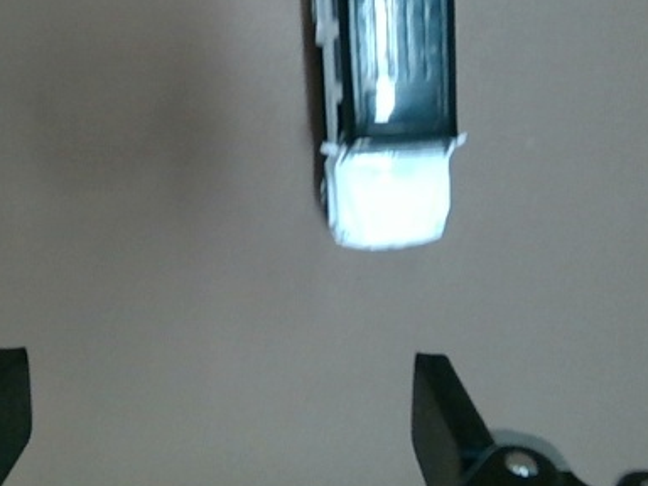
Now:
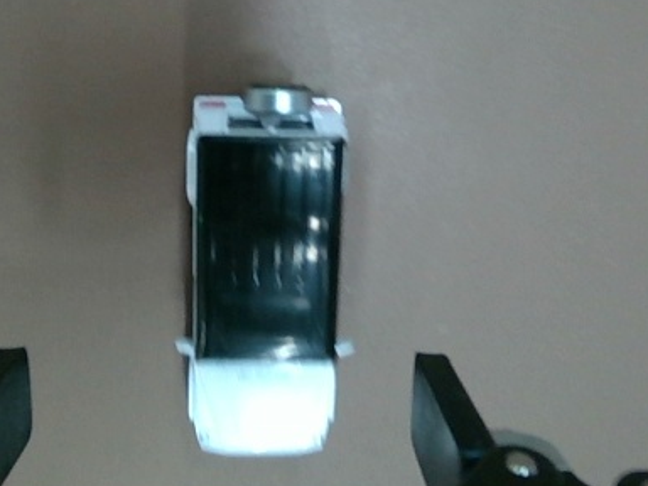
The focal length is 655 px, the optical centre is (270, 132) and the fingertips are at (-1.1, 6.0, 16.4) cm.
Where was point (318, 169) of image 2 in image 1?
out of view
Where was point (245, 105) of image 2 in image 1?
out of view
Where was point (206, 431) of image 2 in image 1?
[348, 229]
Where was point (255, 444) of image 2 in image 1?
[384, 235]
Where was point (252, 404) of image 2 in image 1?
[384, 192]
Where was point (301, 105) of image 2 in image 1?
out of view
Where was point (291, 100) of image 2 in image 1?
out of view
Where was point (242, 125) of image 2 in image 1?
out of view
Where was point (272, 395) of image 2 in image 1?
[400, 184]
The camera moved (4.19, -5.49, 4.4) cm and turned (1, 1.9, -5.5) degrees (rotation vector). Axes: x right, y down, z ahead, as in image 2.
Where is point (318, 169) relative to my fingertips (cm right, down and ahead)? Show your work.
Match in image 1: out of view, so can't triangulate
Depth by eye ≈ 18.5 cm
Right of the camera = (x - centre x) * depth / focal length = (318 - 270) * 18.5 / 655 = 1.4 cm
Down from the camera = (y - centre y) * depth / focal length = (169 - 132) * 18.5 / 655 = 1.0 cm
From the fingertips = (right, down, depth) - fingertips = (1.4, 1.0, 18.5) - (-1.1, 6.0, 16.4) = (2.5, -5.0, 2.1) cm
Between the fingers? no
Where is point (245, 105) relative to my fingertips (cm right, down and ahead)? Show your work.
Match in image 1: out of view, so can't triangulate
Depth by eye ≈ 19.7 cm
Right of the camera = (x - centre x) * depth / focal length = (245 - 270) * 19.7 / 655 = -0.8 cm
Down from the camera = (y - centre y) * depth / focal length = (105 - 132) * 19.7 / 655 = -0.8 cm
From the fingertips = (right, down, depth) - fingertips = (-0.8, -0.8, 19.7) - (-1.1, 6.0, 16.4) = (0.3, -6.8, 3.3) cm
Between the fingers? no
